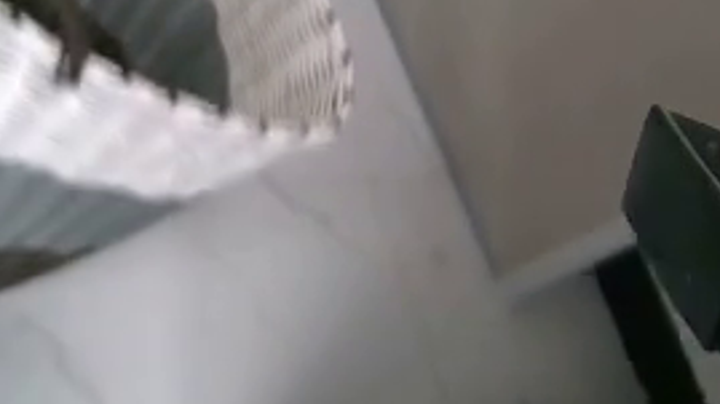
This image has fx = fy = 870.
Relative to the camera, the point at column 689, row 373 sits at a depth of 1.29 metres.
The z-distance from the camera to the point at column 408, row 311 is 1.17 metres.
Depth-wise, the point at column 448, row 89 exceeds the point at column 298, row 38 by 0.62 metres.
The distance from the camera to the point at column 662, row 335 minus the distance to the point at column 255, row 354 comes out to 0.29 metres.
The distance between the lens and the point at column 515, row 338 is 1.26 metres.
